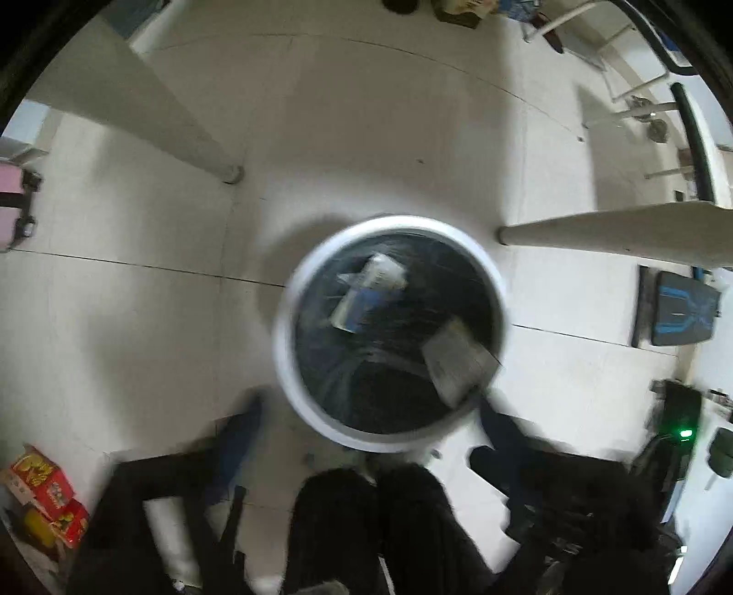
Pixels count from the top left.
- estimated depth of the white round trash bin (cm): 25.0
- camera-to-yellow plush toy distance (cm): yellow plush toy not found
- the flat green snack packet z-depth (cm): not in view
